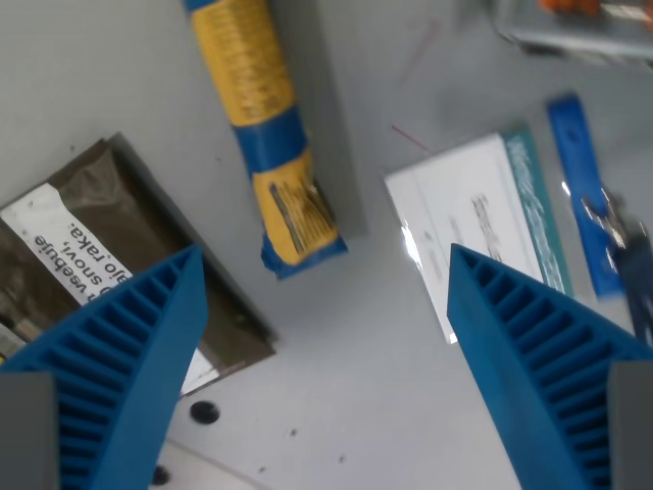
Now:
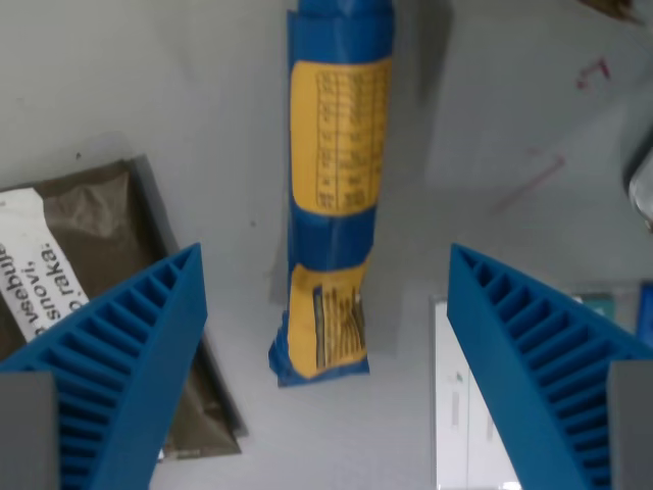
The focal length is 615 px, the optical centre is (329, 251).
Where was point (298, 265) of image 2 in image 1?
[253, 174]
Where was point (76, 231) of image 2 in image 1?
[88, 206]
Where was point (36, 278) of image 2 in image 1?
[73, 254]
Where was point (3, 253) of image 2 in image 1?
[44, 243]
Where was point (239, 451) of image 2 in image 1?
[274, 352]
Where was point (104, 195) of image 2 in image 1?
[99, 171]
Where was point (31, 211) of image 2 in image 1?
[52, 202]
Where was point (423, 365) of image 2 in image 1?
[395, 235]
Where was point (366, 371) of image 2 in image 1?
[345, 250]
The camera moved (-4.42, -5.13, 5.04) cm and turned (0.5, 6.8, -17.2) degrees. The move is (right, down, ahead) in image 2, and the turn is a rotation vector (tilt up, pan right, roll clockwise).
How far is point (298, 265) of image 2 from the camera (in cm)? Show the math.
Match in image 1: (253, 174)
Lens distortion: small
With the camera's turn undone = (253, 174) rotated by (-0.5, -6.8, 17.2) degrees = (205, 148)
Disparity in y = 148 - 265 = -117 px
Pixels from centre = 148 - 251 = -103 px
Depth = (focal length × move down - pixels from centre × move ahead) / disparity = (615 × (-5.13) - (-103) × 5.04) / (-117) = (-3154.95 - (-519.12)) / (-117) = -2635.83 / (-117) = 22.5 cm
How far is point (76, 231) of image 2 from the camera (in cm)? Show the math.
Match in image 1: (88, 206)
Lens distortion: small
With the camera's turn undone = (88, 206) rotated by (-0.5, -6.8, 17.2) degrees = (26, 125)
Disparity in y = 125 - 231 = -106 px
Pixels from centre = 125 - 251 = -126 px
Depth = (focal length × move down - pixels from centre × move ahead) / disparity = (615 × (-5.13) - (-126) × 5.04) / (-106) = (-3154.95 - (-635.04)) / (-106) = -2519.91 / (-106) = 23.8 cm
